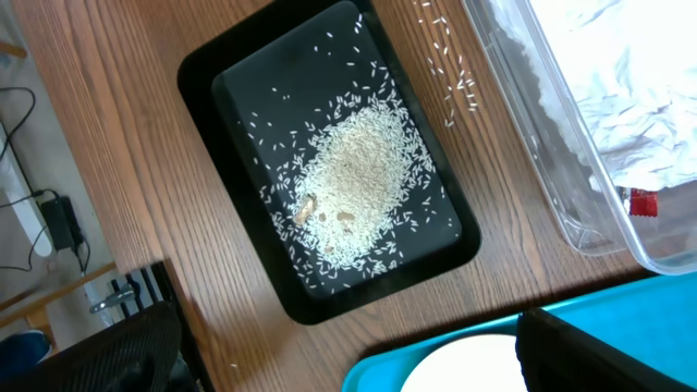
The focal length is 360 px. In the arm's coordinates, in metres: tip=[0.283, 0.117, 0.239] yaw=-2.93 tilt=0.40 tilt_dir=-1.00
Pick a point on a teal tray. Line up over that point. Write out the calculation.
Teal tray: pixel (637, 315)
Spot straight below the gripper: (387, 214)
Gap right in the image: about 0.221 m
Gap up in the image: about -0.082 m
Image right, in the arm's axes = (cos(yaw), sin(yaw)) = (cos(-2.93), sin(-2.93)) = (-0.978, -0.210)
Image up, in the arm's axes = (-sin(yaw), cos(yaw)) = (0.210, -0.978)
Move = gap right * image right + gap up * image up = 0.221 * (-0.978, -0.210) + (-0.082) * (0.210, -0.978) = (-0.233, 0.034) m
Goal = tip + move = (0.283, 0.117) + (-0.233, 0.034) = (0.050, 0.151) m
Length of the move = sqrt((-0.233)^2 + 0.034^2) = 0.235 m
Lined up before moving (within 0.02 m)? 0.235 >= 0.02, so no
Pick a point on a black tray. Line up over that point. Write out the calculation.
Black tray: pixel (241, 75)
Spot straight below the gripper: (387, 214)
Gap right in the image: about -0.146 m
Gap up in the image: about 0.134 m
Image right, in the arm's axes = (cos(yaw), sin(yaw)) = (cos(-2.93), sin(-2.93)) = (-0.978, -0.210)
Image up, in the arm's axes = (-sin(yaw), cos(yaw)) = (0.210, -0.978)
Move = gap right * image right + gap up * image up = -0.146 * (-0.978, -0.210) + 0.134 * (0.210, -0.978) = (0.171, -0.100) m
Goal = tip + move = (0.283, 0.117) + (0.171, -0.100) = (0.454, 0.017) m
Length of the move = sqrt(0.171^2 + (-0.100)^2) = 0.198 m
Lined up before moving (within 0.02 m)? 0.198 >= 0.02, so no
